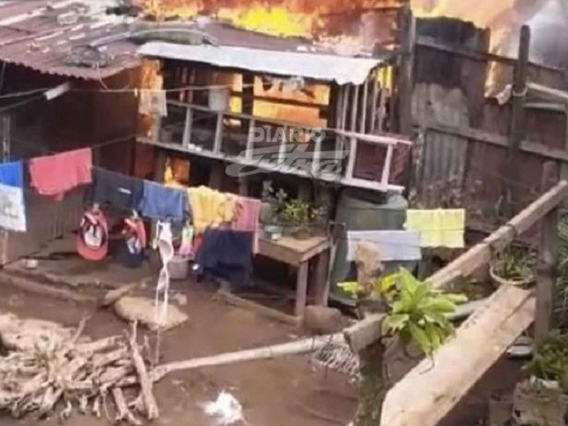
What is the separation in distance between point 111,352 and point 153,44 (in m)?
5.64

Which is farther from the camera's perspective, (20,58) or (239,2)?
(239,2)

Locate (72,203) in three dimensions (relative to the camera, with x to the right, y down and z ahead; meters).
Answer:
(-4.05, -0.18, 17.57)

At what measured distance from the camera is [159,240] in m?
14.3

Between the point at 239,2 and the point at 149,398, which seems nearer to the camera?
the point at 149,398

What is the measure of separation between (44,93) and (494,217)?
7662 mm

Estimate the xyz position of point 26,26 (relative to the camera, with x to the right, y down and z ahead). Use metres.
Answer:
(-4.56, -3.31, 16.17)

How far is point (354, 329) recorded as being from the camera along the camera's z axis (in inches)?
248

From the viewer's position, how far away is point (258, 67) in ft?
47.8

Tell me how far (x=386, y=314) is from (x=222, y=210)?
7931 mm

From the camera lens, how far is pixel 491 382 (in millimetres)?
10901

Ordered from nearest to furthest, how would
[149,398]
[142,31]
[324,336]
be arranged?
[149,398]
[324,336]
[142,31]

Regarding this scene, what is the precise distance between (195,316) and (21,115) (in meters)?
4.78

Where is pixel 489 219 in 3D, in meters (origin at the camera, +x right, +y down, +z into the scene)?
(3.38, 0.10, 15.06)

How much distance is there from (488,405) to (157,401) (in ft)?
14.2

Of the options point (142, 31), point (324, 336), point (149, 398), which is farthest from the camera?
point (142, 31)

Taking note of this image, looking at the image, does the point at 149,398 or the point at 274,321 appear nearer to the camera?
the point at 149,398

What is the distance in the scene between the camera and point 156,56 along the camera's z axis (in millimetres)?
15392

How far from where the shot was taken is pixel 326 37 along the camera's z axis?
17.6 meters

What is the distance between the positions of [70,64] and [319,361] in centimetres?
605

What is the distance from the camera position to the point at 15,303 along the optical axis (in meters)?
14.9

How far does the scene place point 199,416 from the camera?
38.5 feet

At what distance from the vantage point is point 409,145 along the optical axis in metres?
14.7
